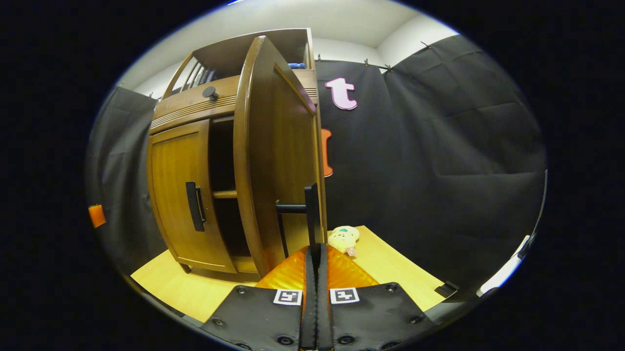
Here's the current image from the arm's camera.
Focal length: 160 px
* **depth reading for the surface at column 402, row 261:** 19.2in.
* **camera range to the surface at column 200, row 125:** 12.3in.
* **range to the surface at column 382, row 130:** 38.7in.
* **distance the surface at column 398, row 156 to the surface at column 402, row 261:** 31.9in.
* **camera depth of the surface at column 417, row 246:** 31.4in.
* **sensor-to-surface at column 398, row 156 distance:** 39.5in.
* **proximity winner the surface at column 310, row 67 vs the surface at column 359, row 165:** The surface at column 310, row 67.
